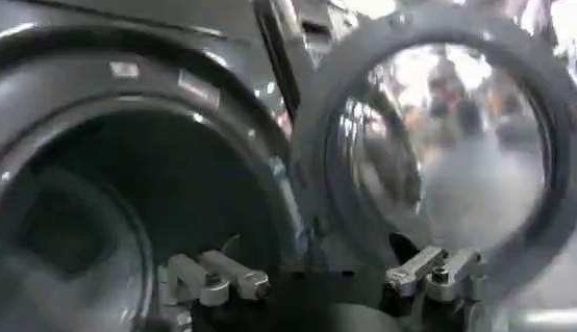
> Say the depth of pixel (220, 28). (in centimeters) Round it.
57 cm
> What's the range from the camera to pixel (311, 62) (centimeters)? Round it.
82 cm
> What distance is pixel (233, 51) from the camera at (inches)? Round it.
23 in
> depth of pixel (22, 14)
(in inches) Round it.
14 in
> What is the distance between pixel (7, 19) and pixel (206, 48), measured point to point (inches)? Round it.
10 in
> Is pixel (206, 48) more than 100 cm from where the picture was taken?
No
